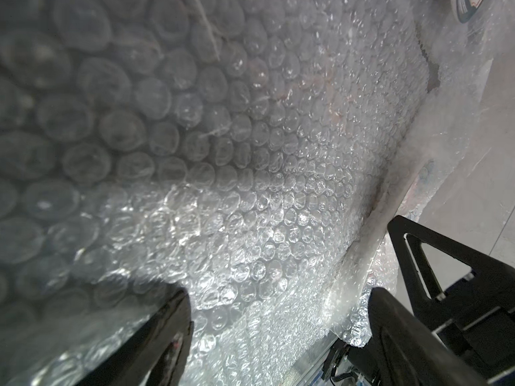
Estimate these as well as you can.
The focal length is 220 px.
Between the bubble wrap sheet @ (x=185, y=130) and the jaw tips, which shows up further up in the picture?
the bubble wrap sheet @ (x=185, y=130)

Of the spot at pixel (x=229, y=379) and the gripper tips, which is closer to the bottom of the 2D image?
the spot at pixel (x=229, y=379)

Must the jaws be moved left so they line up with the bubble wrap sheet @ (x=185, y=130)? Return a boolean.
true

